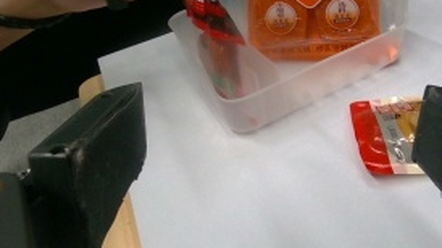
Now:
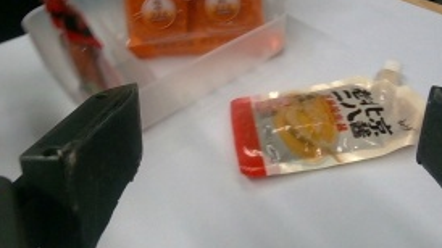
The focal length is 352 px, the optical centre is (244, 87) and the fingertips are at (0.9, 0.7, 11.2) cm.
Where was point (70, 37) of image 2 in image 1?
[212, 37]
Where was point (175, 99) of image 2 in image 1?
[294, 99]
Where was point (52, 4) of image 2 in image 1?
[197, 7]
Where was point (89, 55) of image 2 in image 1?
[227, 54]
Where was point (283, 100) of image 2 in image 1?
[405, 105]
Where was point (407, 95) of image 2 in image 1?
out of view
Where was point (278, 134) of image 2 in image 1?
[403, 136]
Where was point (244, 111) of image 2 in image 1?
[365, 114]
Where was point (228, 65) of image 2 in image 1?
[345, 71]
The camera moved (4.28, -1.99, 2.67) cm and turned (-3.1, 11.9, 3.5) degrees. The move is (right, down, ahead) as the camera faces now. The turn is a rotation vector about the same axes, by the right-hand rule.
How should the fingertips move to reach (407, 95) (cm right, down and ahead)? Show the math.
Match in image 1: out of view, so can't triangulate
Estimated depth: about 30.2 cm
Right of the camera = (x - centre x) * depth / focal length = (407 - 244) * 30.2 / 352 = 14.0 cm
Down from the camera = (y - centre y) * depth / focal length = (95 - 87) * 30.2 / 352 = 0.7 cm
Offset = (right, down, depth) - fingertips = (14.0, 0.7, 30.2) - (0.9, 0.7, 11.2) = (13.1, 0.0, 19.0) cm
Between the fingers? no
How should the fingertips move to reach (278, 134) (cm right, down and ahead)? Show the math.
Match in image 1: (403, 136)
Lens distortion: small
Without the rotation = (403, 136) rotated by (3.1, -11.9, -3.5) degrees = (323, 107)
Parallax in x = 323 - 278 = 45 px
Pixels from centre = 323 - 244 = 79 px
Depth = (focal length * move right - pixels from centre * move ahead) / parallax = (352 * 4.28 - 79 * 2.67) / 45 = (1506.56 - 210.93) / 45 = 1295.63 / 45 = 28.8 cm
Right of the camera = (x - centre x) * depth / focal length = (278 - 244) * 28.8 / 352 = 2.8 cm
Down from the camera = (y - centre y) * depth / focal length = (134 - 87) * 28.8 / 352 = 3.8 cm
Offset = (right, down, depth) - fingertips = (2.8, 3.8, 28.8) - (0.9, 0.7, 11.2) = (1.9, 3.1, 17.6) cm
Between the fingers? no
